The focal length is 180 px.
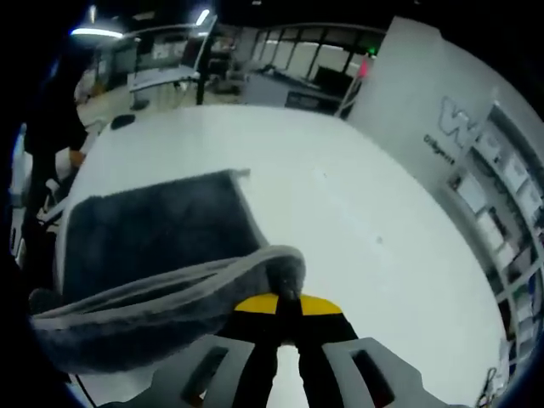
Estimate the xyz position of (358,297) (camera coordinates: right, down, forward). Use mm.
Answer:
(107, 124, 224)

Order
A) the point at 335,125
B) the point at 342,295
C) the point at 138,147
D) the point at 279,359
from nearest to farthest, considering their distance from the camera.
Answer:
the point at 279,359 → the point at 342,295 → the point at 138,147 → the point at 335,125

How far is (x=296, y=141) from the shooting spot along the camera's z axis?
0.506 m

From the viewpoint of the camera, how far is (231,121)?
0.500 m

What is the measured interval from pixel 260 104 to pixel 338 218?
2.487m

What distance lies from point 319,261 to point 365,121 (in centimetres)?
262.5

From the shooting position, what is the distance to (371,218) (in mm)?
359

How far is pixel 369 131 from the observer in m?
2.200

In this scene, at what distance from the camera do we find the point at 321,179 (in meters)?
0.399

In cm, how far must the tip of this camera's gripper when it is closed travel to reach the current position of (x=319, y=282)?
11.4

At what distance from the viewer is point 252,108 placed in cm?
63.6

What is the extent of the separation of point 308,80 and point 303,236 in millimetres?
3146

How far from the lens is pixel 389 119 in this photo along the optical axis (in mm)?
1924

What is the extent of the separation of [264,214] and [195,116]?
456mm

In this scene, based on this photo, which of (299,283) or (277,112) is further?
(277,112)

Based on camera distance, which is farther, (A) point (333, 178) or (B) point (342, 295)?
(A) point (333, 178)

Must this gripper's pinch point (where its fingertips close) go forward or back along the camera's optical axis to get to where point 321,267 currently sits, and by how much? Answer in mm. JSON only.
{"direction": "forward", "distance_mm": 118}

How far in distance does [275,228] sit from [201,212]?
0.111 meters

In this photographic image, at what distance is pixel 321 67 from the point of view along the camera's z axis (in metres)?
2.777

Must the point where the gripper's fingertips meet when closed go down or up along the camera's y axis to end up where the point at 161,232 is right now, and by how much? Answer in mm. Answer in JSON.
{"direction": "up", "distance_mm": 30}

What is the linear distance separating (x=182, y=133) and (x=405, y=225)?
625 mm

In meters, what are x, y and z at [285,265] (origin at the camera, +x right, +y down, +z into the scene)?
(0.001, 0.035, 0.113)

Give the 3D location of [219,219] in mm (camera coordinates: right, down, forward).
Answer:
(-86, 10, 231)

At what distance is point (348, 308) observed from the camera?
20.9 centimetres

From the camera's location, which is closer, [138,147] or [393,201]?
[138,147]

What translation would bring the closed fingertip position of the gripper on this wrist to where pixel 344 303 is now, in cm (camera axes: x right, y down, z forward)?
(7.2, 6.9, 8.7)

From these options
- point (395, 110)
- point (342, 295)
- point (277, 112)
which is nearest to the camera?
point (342, 295)
